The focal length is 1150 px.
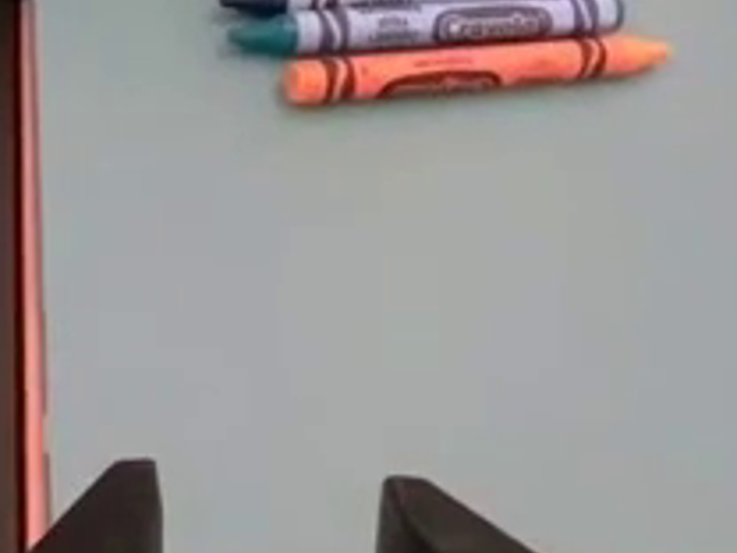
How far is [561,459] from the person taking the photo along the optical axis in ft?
0.683

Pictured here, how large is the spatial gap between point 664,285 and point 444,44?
2.61 inches

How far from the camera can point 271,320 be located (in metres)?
0.203

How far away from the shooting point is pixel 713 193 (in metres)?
0.257

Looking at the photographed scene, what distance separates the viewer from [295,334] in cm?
20.3

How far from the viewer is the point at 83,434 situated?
0.179 m

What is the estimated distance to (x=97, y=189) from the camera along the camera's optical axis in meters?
0.206

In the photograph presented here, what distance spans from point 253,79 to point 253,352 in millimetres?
61

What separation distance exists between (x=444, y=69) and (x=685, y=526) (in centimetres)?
9.9

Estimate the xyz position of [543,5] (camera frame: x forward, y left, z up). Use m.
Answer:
(0.259, -0.036, 0.058)

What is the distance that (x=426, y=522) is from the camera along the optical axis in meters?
0.094

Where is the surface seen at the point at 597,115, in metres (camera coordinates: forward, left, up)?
(0.258, -0.047, 0.034)

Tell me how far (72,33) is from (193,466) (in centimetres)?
9.1

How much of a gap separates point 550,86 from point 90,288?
0.374 feet

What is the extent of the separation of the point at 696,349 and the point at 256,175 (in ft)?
0.296

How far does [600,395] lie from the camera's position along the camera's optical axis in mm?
219

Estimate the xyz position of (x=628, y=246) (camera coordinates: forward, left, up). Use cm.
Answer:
(24.2, -5.0, 0.6)

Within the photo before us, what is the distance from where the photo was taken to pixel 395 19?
0.796 feet
